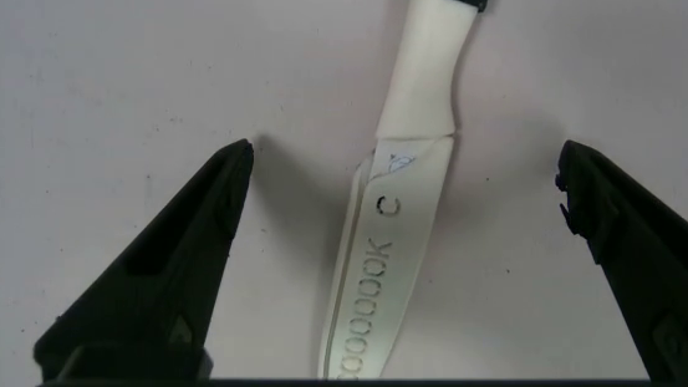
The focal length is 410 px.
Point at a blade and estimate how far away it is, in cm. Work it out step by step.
Pixel: (396, 194)
Edge pixels: (339, 245), (420, 265)
Size in the image = √((420 − 339)² + (265 − 245)²) = 83 px
Real size ≈ 2.6 cm
Depth = focal length × real size ÷ size in the image = 410 × 2.6 ÷ 83 = 12.8 cm
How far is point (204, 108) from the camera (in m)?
0.13
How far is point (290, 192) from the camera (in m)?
0.13
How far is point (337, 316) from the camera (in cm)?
13.0
